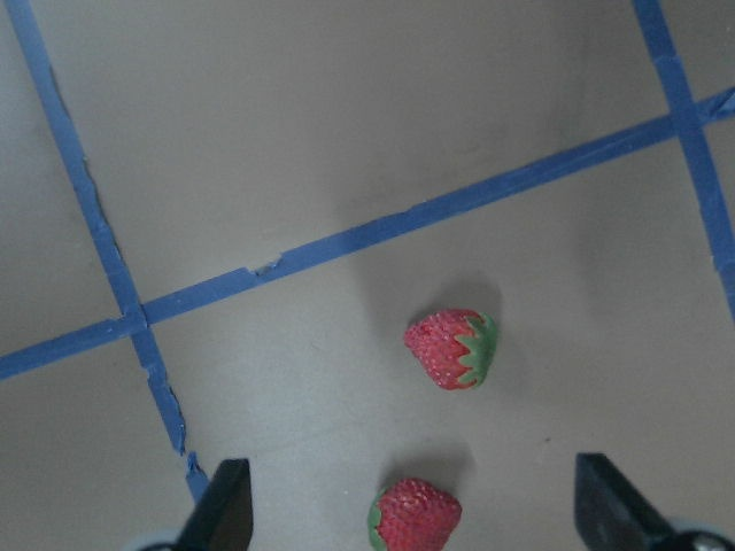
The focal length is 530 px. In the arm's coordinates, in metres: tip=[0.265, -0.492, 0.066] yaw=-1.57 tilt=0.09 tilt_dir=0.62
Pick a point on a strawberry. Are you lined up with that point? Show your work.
Strawberry: pixel (415, 517)
Going straight down, the gripper lands at: (408, 406)
Gap right in the image ≈ 0.002 m
Gap up in the image ≈ -0.039 m
Image right, in the arm's axes = (cos(yaw), sin(yaw)) = (cos(-1.57), sin(-1.57)) = (0.001, -1.000)
Image up, in the arm's axes = (-sin(yaw), cos(yaw)) = (1.000, 0.001)
Move = gap right × image right + gap up × image up = 0.002 × (0.001, -1.000) + (-0.039) × (1.000, 0.001) = (-0.039, -0.002) m
Goal = tip + move = (0.265, -0.492) + (-0.039, -0.002) = (0.226, -0.494) m
Length of the move = √((-0.039)² + (-0.002)²) = 0.039 m
Lined up (within 0.02 m)? 0.039 ≥ 0.02, so no
